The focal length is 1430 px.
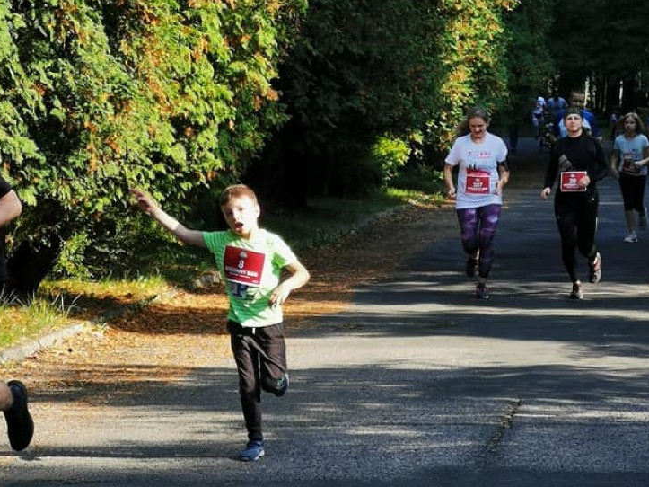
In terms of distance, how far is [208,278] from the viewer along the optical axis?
17.0m

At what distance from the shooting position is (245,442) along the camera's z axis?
7740mm

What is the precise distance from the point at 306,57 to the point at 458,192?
232 inches

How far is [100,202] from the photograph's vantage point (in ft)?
40.1

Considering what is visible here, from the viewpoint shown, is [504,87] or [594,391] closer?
[594,391]

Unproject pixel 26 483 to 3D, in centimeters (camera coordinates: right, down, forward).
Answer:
(-142, 114, 681)

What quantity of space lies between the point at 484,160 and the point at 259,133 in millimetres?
3471

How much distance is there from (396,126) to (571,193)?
32.3 feet

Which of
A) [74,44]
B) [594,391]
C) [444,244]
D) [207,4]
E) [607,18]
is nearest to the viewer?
[594,391]

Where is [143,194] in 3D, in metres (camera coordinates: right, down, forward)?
(-0.92, -0.25, 7.30)

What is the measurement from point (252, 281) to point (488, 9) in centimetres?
3071

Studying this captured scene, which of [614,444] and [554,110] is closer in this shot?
[614,444]

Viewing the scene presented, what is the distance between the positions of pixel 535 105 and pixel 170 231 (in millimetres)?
53684

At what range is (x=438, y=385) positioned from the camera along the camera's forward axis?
958cm

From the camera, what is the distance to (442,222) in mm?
26553

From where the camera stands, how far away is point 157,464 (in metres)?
7.21

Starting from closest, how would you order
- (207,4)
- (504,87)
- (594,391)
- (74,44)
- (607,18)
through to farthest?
(594,391)
(74,44)
(207,4)
(504,87)
(607,18)

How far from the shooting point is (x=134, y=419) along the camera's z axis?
8.56 m

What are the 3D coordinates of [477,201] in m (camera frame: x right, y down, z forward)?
(1.61, -0.44, 15.01)

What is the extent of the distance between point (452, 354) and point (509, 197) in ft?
74.2

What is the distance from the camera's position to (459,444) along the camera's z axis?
7.58 m

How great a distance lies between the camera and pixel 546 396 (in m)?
9.02
